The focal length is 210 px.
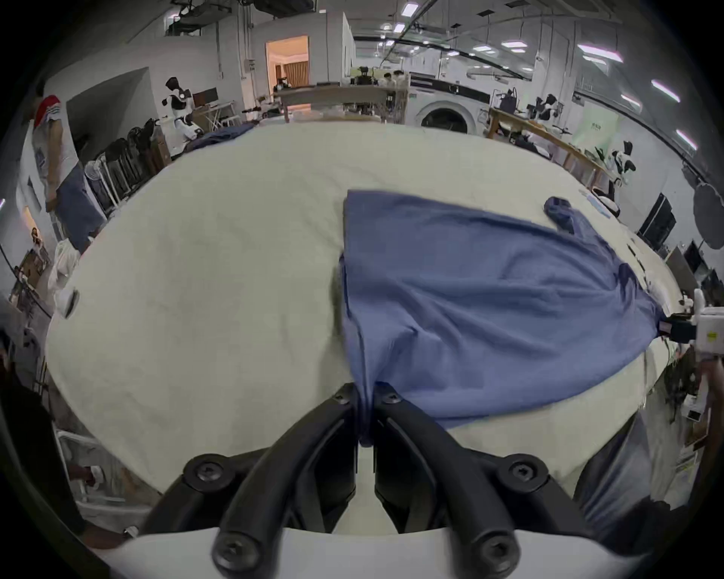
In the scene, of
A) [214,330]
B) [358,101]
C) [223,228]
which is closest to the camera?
[214,330]

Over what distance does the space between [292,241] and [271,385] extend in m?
0.166

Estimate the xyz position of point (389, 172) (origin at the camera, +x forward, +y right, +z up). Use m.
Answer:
(0.384, 0.054, 0.232)

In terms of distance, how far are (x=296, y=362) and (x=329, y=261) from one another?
11.5cm

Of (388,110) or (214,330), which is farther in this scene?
(388,110)

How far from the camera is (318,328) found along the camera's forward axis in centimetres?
19.0

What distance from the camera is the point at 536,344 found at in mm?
172

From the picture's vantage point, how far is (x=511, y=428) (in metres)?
0.145

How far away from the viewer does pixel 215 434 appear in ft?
0.422

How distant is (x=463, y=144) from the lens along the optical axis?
0.609m

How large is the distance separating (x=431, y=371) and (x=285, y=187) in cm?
35.2

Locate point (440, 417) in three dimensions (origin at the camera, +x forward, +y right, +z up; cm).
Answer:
(14.8, 6.3, -10.4)

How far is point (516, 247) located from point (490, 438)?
25.5 cm

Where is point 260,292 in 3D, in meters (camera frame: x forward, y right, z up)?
(0.206, -0.105, -0.002)

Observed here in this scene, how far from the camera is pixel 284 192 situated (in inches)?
12.60

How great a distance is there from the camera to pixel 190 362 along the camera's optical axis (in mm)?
159

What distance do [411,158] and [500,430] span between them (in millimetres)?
545

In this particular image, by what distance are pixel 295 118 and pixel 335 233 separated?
1897 mm

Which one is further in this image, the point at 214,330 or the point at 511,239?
the point at 511,239

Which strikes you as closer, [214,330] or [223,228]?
[214,330]

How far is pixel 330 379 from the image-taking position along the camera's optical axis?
6.51 inches

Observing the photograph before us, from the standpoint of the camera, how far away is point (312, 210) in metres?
0.289

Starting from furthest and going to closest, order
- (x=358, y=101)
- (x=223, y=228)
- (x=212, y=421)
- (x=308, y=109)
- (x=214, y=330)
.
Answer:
(x=308, y=109) > (x=358, y=101) > (x=223, y=228) > (x=214, y=330) > (x=212, y=421)
